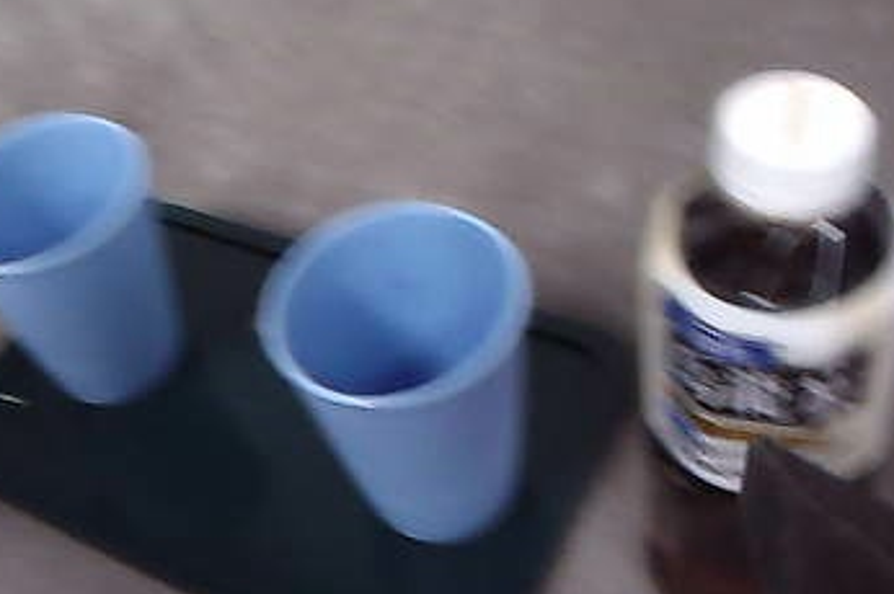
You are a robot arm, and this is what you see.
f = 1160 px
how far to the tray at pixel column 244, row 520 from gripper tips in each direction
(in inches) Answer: Left by 1.0 inches, then down by 7.9 inches, then forward by 10.5 inches
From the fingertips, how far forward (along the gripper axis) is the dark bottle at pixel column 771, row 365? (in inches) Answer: 5.2 inches
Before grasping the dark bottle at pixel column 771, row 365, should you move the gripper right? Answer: Yes
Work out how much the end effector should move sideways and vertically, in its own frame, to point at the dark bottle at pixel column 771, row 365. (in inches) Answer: Right by 4.1 inches, then down by 2.3 inches
